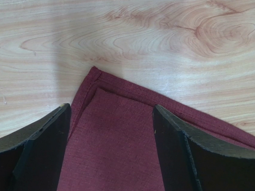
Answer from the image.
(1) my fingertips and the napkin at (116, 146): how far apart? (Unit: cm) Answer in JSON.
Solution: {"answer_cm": 7.9}
